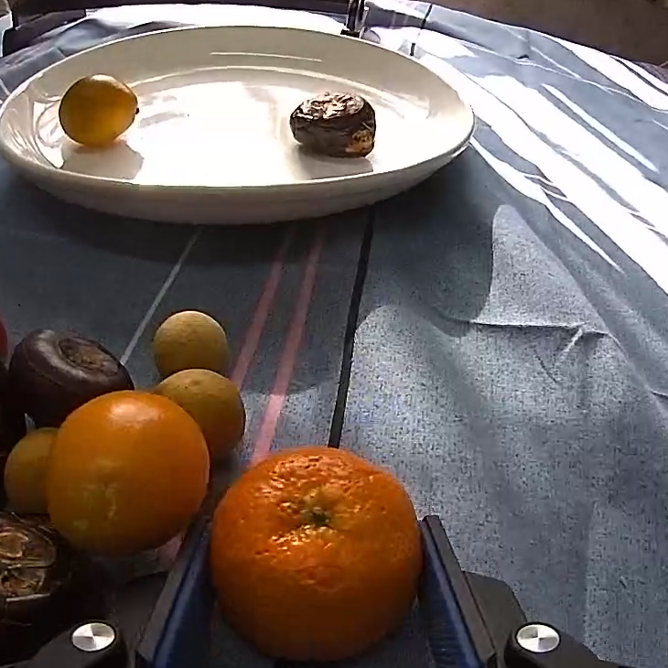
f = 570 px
In this photo, which edge of the small yellow fruit at (x=215, y=404) faces toward the dark wrinkled fruit at (x=58, y=371): right or left? -> Left
To reach the small yellow fruit at (x=215, y=404) from the image centre, should the gripper move away from or towards the image's right edge? -> Away from
Turn this picture upside down. Is the orange at (x=317, y=548) then on the left or right of the dark wrinkled fruit at (x=58, y=371)? -> Left
Measuring in pixels up from the bottom edge of the photo, is the dark wrinkled fruit at (x=58, y=371) at a lesser height than the orange at (x=317, y=548)? -> No
If objects in the photo were listed from top to bottom, which of the orange at (x=317, y=548) or the small yellow fruit at (x=215, y=404) would come earlier? -> The small yellow fruit
